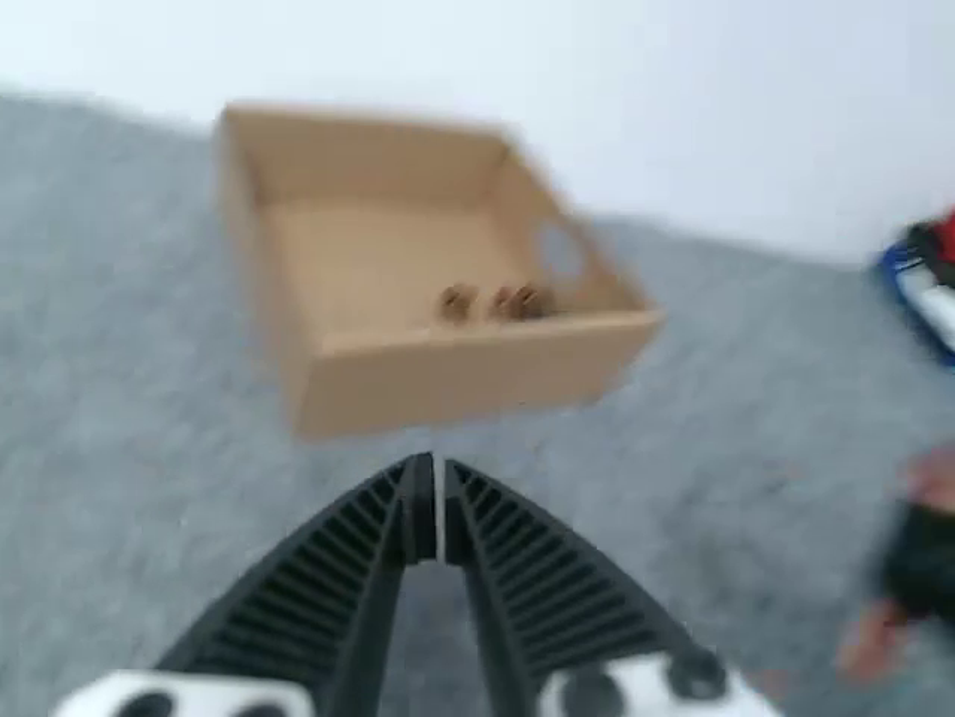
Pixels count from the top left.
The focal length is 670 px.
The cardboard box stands 0.064 m high.
